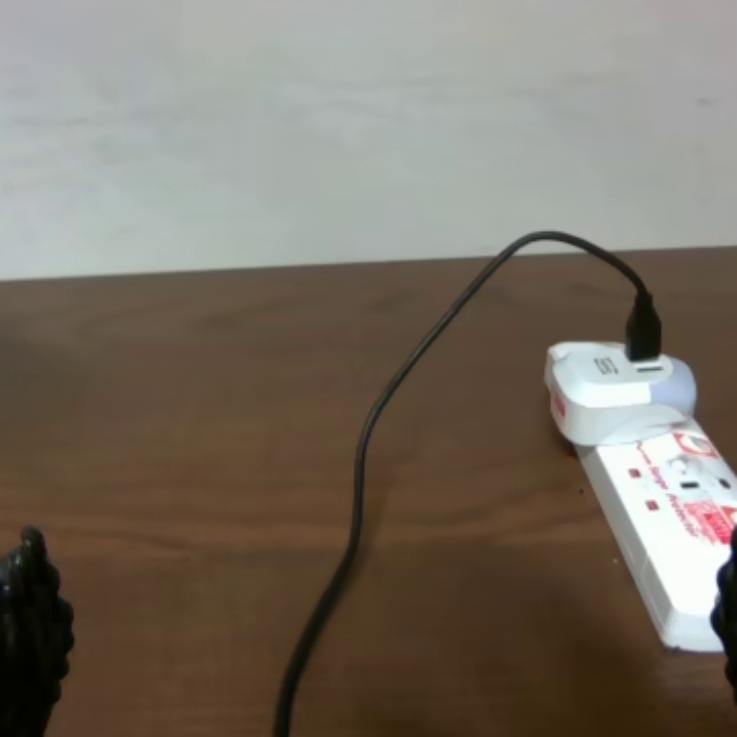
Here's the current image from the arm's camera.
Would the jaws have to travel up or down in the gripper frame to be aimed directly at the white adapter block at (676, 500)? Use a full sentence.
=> In the gripper frame, pointing straight at the white adapter block at (676, 500) requires the gripper to move down.
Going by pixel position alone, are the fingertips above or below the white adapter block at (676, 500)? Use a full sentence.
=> In the frame, the fingertips are below the white adapter block at (676, 500).
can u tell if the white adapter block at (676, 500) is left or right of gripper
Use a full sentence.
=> To center on the white adapter block at (676, 500), the arm must translate right.
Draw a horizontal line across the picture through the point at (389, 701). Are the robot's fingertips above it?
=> Yes.
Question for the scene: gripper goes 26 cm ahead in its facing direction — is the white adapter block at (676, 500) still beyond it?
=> no
